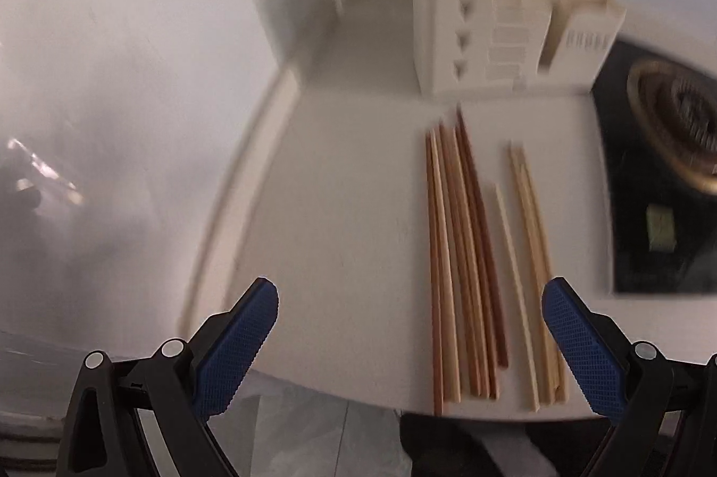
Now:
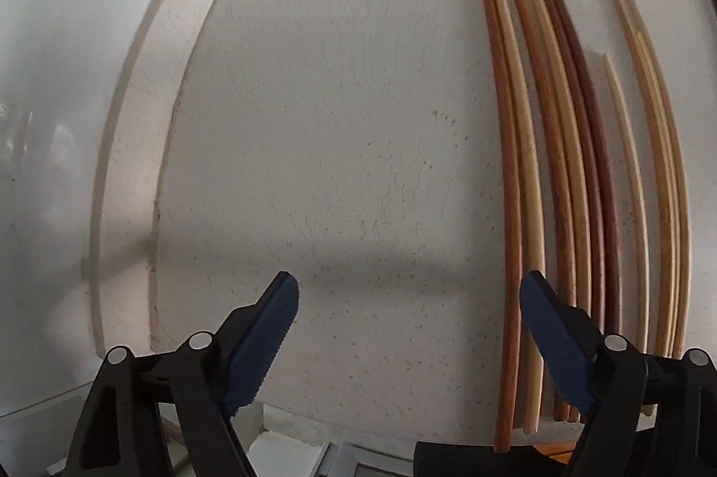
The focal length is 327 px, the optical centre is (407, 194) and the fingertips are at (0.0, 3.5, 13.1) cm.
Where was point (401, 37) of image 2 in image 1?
[382, 181]
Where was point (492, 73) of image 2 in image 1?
[427, 203]
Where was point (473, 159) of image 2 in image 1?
[416, 249]
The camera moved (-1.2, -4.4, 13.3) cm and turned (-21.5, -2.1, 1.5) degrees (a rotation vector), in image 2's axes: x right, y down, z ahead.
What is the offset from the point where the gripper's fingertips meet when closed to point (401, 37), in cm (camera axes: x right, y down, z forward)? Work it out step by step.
Same point in image 1: (382, 181)
Lens distortion: too large to triangulate
Depth by eye ~ 14.3 cm
Right of the camera ~ -0.3 cm
Down from the camera ~ -7.5 cm
Offset = (right, down, depth) - fingertips = (-0.3, -7.5, 14.3) - (0.0, 3.5, 13.1) = (-0.3, -11.0, 1.2) cm
Would the fingertips close on that exact spot? no
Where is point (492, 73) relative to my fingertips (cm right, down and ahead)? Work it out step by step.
Same point in image 1: (427, 203)
Lens distortion: too large to triangulate
Depth by eye ~ 13.9 cm
Right of the camera ~ 3.9 cm
Down from the camera ~ -5.6 cm
Offset = (right, down, depth) - fingertips = (3.9, -5.6, 13.9) - (0.0, 3.5, 13.1) = (3.9, -9.1, 0.8) cm
Would the fingertips close on that exact spot? no
